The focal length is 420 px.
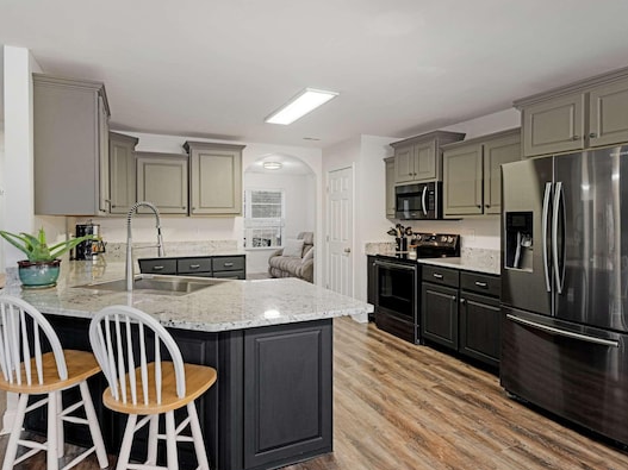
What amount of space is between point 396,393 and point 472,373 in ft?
2.74

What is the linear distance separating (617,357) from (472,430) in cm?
94

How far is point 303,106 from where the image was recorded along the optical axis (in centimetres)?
384

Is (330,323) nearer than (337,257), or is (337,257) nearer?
(330,323)

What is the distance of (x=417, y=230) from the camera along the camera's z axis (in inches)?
210

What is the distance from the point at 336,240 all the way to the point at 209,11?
404cm

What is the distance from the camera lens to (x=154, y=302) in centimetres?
224

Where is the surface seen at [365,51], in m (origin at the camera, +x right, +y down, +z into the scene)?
(0.32, -1.16, 2.63)

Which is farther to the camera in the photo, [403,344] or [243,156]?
[243,156]

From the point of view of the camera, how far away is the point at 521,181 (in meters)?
2.94

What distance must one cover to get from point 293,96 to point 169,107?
4.23ft

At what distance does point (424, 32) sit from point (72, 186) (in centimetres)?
250

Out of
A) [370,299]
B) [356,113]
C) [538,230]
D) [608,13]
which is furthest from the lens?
[370,299]

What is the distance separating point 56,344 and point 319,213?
14.9 ft

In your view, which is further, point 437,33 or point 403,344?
point 403,344

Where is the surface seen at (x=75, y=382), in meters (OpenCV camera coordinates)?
(-1.11, 0.68, 2.02)

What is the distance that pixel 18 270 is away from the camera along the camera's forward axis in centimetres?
268

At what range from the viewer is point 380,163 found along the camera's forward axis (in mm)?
5391

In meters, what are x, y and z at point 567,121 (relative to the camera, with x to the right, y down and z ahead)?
(1.75, -0.78, 2.87)

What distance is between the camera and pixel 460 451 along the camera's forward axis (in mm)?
2437

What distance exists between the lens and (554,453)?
2410 millimetres

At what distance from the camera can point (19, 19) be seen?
7.39 ft

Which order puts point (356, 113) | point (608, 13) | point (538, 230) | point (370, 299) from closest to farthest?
point (608, 13), point (538, 230), point (356, 113), point (370, 299)
